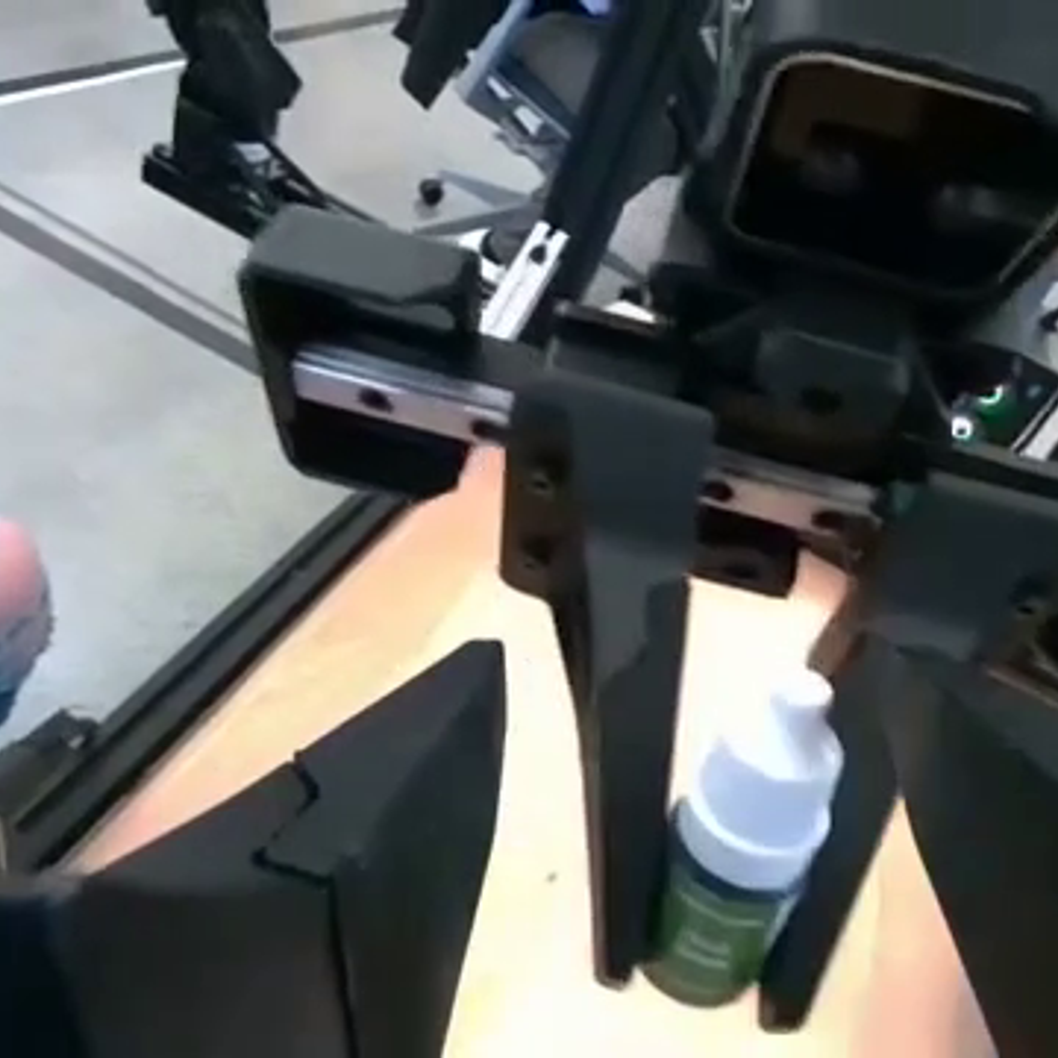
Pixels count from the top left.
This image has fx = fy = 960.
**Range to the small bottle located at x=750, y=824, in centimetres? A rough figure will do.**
11 centimetres

